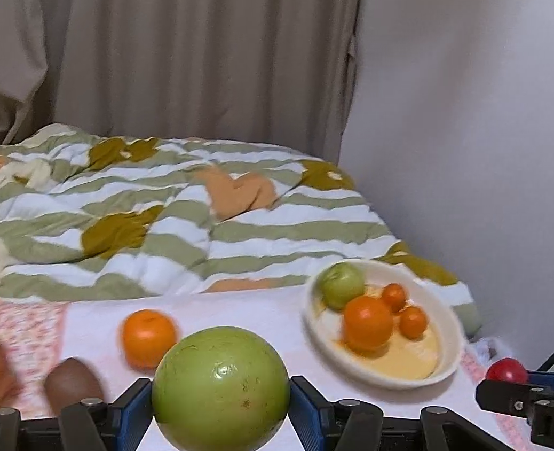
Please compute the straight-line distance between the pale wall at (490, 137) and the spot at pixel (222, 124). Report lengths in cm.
99.9 centimeters

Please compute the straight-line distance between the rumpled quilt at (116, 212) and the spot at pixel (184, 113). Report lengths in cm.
67.2 centimeters

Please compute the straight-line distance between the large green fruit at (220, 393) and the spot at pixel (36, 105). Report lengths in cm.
144.1 centimeters

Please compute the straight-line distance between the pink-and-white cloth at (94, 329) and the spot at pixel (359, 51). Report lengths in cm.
136.5 centimeters

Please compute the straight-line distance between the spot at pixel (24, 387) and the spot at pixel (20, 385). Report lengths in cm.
0.5 centimeters

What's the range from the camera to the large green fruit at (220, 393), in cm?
11.4 centimeters

